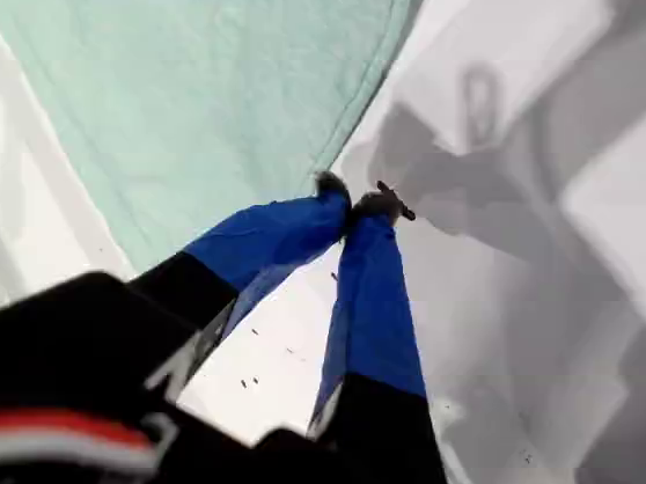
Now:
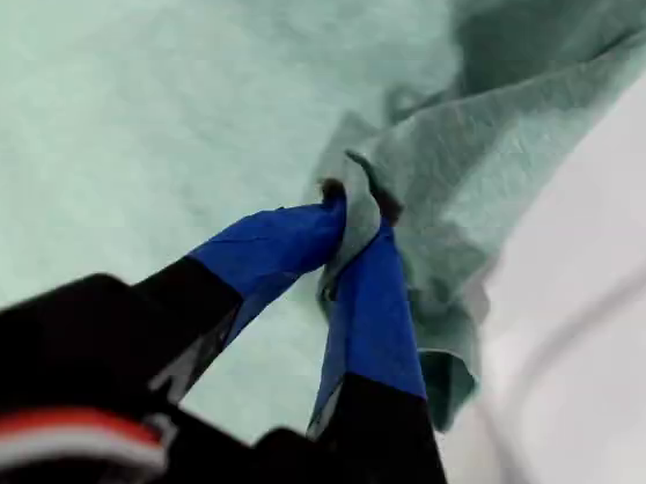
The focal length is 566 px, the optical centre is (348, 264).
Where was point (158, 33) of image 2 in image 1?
out of view
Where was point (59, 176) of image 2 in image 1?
out of view
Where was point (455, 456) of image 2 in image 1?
[499, 97]
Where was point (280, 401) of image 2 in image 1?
[269, 119]
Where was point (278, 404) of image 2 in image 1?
[268, 125]
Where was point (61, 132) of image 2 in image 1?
out of view
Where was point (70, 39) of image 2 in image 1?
out of view
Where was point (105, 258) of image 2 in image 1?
[76, 10]
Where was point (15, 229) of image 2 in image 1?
[17, 28]
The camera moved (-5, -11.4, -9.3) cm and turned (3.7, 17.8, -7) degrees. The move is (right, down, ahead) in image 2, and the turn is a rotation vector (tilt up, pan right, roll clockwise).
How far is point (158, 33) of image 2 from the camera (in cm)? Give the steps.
Same point in image 1: out of view, so can't triangulate
Depth ≈ 27.4 cm
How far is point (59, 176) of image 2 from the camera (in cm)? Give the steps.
Same point in image 1: out of view, so can't triangulate
Depth ≈ 31.2 cm
